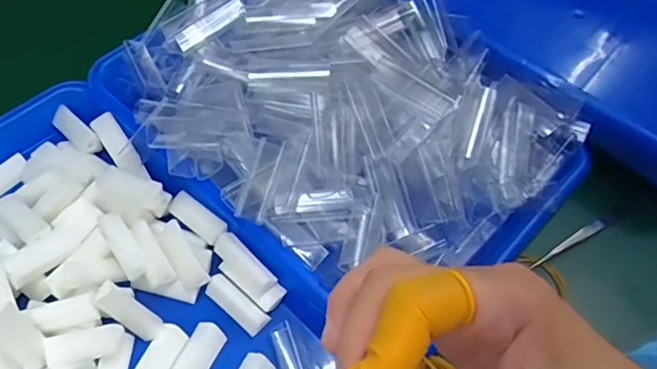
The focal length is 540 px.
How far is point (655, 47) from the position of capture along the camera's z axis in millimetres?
651

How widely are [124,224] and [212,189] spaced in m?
0.064

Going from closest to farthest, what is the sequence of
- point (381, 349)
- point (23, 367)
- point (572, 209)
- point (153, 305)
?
point (381, 349), point (23, 367), point (153, 305), point (572, 209)

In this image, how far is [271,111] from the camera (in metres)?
0.374

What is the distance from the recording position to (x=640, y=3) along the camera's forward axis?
630 mm

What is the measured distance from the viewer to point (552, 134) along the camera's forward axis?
1.481 ft

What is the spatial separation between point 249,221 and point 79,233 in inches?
4.52

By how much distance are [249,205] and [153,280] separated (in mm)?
81

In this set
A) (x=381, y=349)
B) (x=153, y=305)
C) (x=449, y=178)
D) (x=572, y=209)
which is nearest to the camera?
(x=381, y=349)

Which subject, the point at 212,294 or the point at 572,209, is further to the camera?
the point at 572,209

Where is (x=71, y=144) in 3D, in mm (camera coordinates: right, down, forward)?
(-194, -31, 388)

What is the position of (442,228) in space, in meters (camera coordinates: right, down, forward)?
(0.077, 0.031, 0.384)

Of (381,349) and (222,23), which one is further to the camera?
(222,23)

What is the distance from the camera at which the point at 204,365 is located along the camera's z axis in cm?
32.4

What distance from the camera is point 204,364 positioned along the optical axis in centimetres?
32.4

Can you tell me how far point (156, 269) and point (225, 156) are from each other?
91 mm

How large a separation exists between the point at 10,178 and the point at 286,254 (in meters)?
0.212

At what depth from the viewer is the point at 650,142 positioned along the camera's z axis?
431 millimetres

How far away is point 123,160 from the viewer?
386 mm

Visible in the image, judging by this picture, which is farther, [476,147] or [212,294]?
[476,147]

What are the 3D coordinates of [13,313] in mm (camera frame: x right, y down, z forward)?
(-181, 74, 285)

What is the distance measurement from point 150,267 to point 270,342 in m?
0.092

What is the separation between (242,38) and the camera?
1.335 feet
